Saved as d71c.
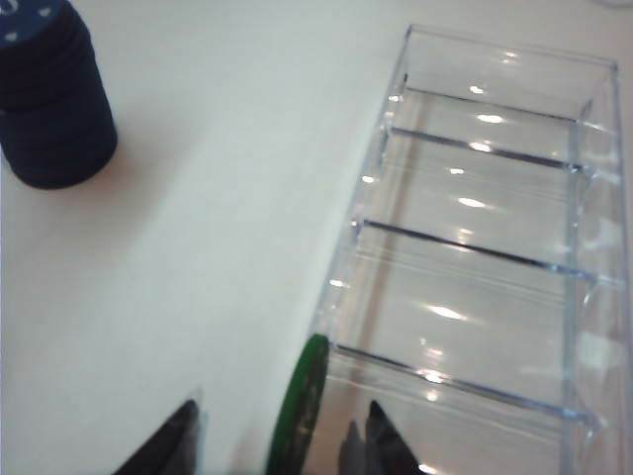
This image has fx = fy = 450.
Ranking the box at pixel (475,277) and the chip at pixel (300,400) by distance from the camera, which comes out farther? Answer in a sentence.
The box is further away.
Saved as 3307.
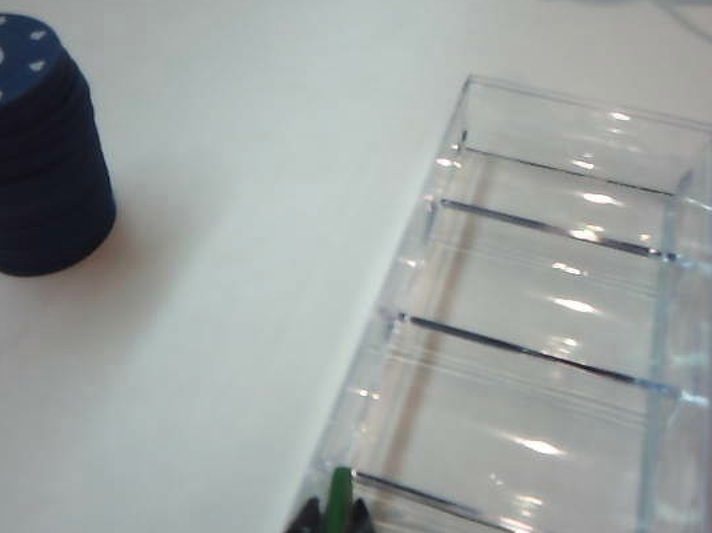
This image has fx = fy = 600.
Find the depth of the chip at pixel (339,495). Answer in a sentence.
It's roughly 3.9 inches from the lens.
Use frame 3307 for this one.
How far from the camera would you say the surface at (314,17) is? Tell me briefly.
Approximately 10.0 inches.
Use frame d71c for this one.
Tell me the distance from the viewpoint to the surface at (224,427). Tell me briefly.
4.8 inches from the camera.
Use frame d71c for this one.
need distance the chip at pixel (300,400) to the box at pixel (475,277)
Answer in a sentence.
My estimate is 3.1 inches.
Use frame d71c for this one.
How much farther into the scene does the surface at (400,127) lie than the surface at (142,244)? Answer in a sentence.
The surface at (400,127) is 1.1 inches farther back.
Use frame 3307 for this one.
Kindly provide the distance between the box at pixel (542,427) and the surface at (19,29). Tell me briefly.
About 6.4 inches, straight-line.
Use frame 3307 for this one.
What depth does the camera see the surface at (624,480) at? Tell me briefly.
Approximately 5.5 inches.
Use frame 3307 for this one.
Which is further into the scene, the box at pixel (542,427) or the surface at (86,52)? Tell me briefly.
The surface at (86,52), by depth.
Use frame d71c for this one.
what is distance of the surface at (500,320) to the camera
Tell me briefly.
About 5.4 inches.
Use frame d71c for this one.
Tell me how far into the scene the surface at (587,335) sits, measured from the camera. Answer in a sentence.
It's about 5.3 inches away.
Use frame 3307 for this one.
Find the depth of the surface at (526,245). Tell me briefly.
Approximately 7.2 inches.
